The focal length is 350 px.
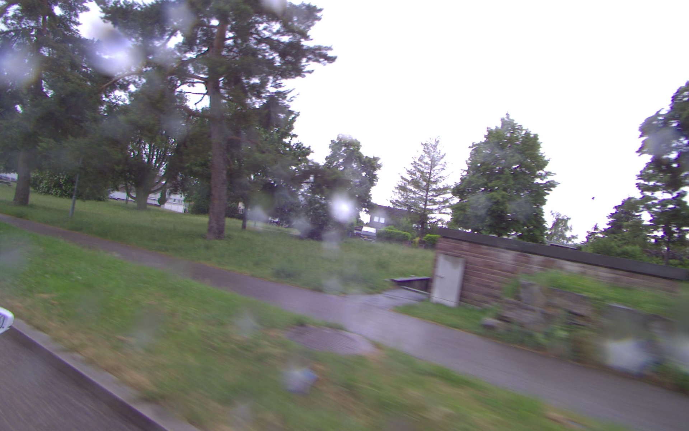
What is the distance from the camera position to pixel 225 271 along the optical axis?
9.07 m

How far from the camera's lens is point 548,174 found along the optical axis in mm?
23691

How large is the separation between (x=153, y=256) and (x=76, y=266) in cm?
339

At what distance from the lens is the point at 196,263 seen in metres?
9.79

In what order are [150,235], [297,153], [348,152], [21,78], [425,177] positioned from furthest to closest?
[425,177], [348,152], [297,153], [21,78], [150,235]

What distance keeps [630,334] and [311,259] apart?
798 centimetres

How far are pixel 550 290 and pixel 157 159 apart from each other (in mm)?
39674

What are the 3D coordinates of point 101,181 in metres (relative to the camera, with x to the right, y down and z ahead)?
(-10.18, -1.75, 14.76)

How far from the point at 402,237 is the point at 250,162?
88.9ft

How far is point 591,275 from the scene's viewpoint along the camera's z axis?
6578mm

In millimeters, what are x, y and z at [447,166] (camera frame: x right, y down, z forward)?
(13928, -7713, 48800)

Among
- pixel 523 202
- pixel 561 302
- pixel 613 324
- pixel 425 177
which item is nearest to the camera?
pixel 613 324

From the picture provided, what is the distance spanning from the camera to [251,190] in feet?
54.9

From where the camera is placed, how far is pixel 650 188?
2050 centimetres

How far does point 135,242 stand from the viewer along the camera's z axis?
457 inches

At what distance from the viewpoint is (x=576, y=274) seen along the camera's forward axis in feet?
21.1

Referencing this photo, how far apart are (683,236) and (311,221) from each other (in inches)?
873

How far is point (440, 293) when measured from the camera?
8.27 metres

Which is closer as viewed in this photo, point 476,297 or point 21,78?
point 476,297

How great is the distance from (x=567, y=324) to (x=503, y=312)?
90 centimetres

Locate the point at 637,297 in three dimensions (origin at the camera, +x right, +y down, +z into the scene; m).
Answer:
(4.56, 1.09, 5.53)

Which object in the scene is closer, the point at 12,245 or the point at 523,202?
the point at 12,245
